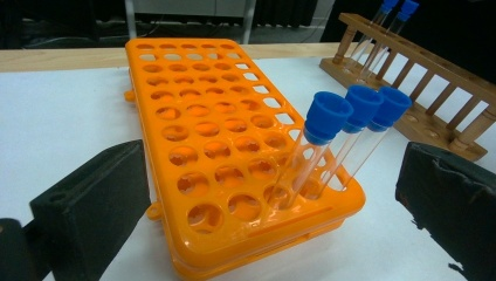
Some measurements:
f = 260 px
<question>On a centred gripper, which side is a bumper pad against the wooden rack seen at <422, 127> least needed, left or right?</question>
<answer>left</answer>
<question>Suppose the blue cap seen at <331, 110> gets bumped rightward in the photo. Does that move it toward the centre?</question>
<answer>no</answer>
